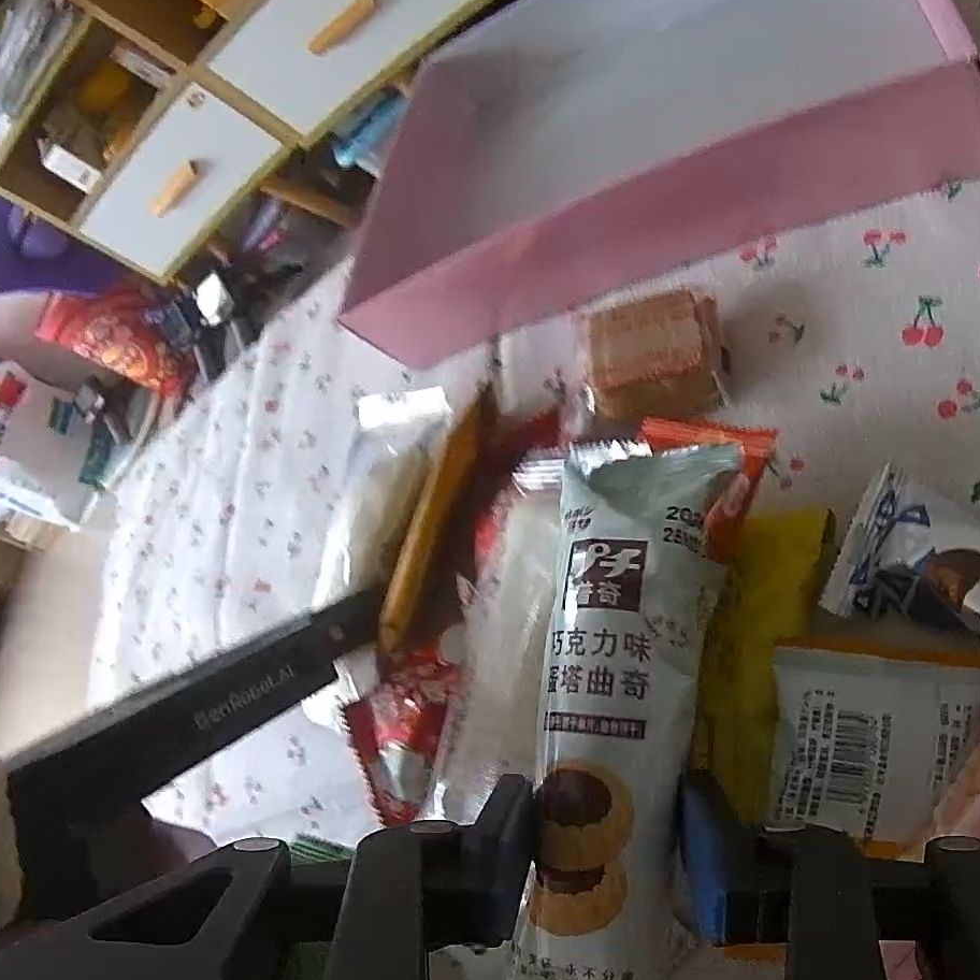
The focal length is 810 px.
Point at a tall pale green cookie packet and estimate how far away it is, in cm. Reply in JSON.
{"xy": [620, 651], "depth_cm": 12.9}
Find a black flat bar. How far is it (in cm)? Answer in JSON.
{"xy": [216, 696], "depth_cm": 18.1}
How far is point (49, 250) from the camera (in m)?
1.07
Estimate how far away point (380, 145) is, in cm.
105.4
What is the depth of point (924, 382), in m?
0.20
